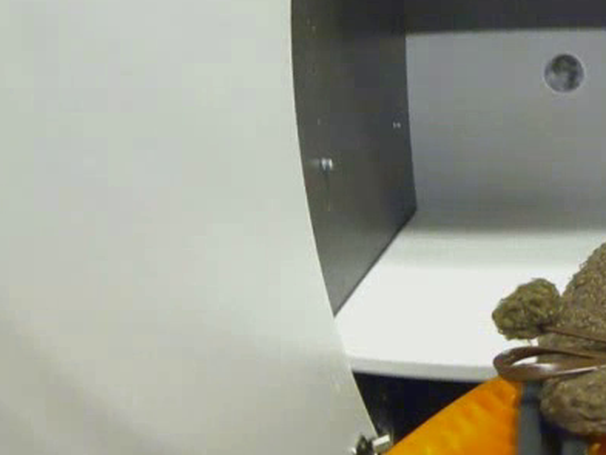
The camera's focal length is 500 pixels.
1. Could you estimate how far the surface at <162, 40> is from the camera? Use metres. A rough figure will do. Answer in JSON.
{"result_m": 0.16}
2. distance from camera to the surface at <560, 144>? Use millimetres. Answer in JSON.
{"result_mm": 428}
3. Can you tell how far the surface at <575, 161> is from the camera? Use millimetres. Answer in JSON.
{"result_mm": 427}
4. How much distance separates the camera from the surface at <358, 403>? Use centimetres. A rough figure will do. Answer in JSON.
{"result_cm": 30}
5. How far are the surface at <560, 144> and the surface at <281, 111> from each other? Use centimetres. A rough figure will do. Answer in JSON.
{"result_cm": 33}
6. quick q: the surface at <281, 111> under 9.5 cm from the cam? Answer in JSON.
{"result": false}
